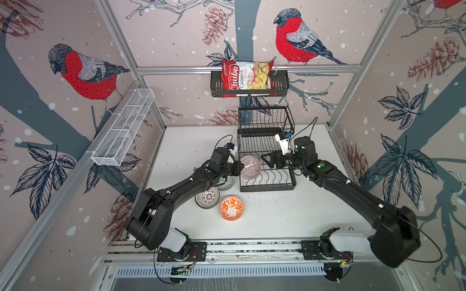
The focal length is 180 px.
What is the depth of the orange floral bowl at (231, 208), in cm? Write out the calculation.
Endpoints: (222, 199), (240, 218)
Physical size ≈ 12.2 cm
Size in pixels = √((240 − 222)² + (218 − 199)²) = 26 px
Distance = focal length × physical size ÷ size in pixels = 180 × 12.2 ÷ 26 = 84.5 cm
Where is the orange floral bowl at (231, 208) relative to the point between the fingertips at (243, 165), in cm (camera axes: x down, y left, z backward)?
20.9, 5.8, 0.9
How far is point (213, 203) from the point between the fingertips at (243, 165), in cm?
22.6
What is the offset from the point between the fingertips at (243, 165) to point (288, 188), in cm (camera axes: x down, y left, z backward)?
12.2, -23.5, -4.1
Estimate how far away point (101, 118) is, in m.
0.74
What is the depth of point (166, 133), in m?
1.20
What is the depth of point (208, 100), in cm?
112.4
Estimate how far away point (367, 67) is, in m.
0.93
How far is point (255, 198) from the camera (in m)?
0.90
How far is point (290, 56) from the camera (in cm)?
92.9
